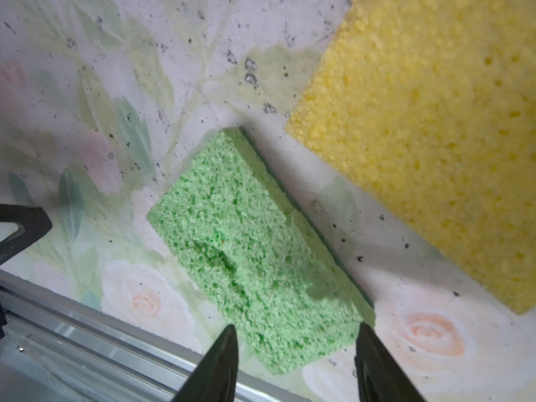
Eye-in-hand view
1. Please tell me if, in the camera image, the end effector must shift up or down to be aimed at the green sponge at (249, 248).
up
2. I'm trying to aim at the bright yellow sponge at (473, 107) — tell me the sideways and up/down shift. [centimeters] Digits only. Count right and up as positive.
+6.1, +7.7
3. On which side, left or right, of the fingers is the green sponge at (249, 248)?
left
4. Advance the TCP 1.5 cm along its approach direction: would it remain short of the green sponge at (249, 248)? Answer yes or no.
Yes.
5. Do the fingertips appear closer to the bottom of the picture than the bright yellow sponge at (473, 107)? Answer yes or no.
Yes.
